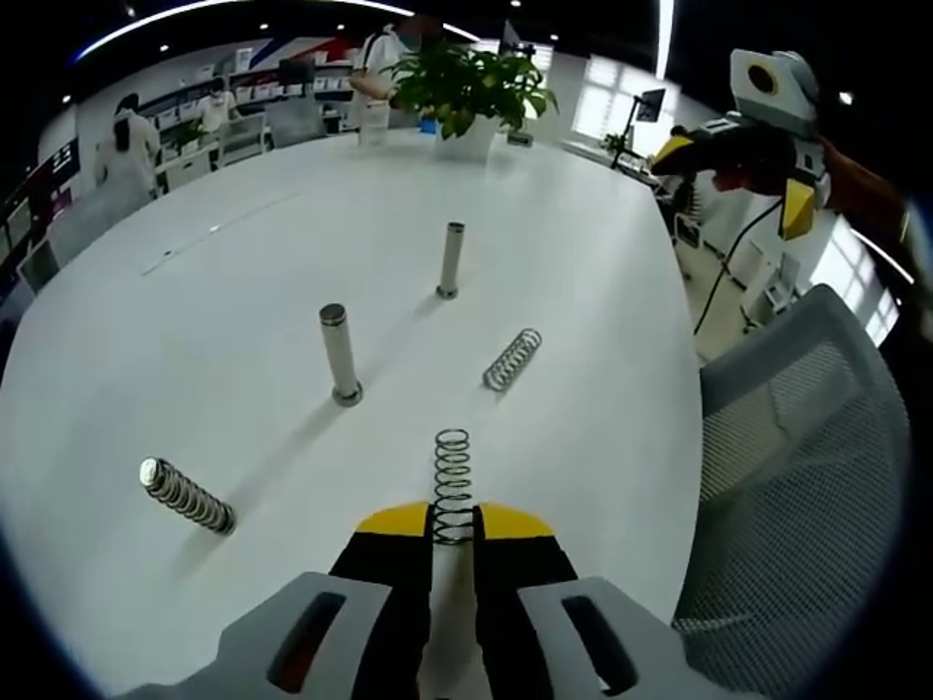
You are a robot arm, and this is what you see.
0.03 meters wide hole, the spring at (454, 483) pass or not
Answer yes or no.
yes
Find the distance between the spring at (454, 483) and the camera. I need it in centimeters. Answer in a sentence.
The distance from the camera to the spring at (454, 483) is 13.6 centimeters.
